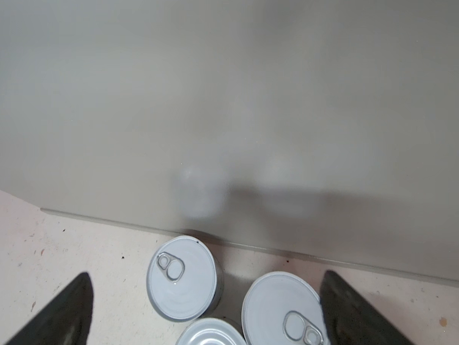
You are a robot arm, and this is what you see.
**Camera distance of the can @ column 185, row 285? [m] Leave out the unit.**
0.258

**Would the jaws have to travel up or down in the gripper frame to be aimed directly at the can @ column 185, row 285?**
down

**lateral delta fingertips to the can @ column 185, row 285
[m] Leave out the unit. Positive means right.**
-0.015

